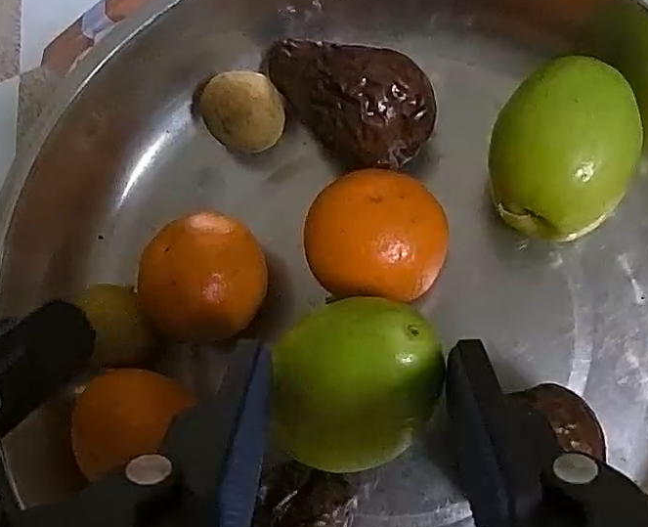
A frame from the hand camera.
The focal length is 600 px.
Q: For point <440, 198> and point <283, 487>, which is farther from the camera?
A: point <440, 198>
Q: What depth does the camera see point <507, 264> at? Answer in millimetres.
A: roughly 158 mm
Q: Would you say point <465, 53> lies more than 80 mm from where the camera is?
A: yes
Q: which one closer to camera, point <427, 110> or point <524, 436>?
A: point <524, 436>
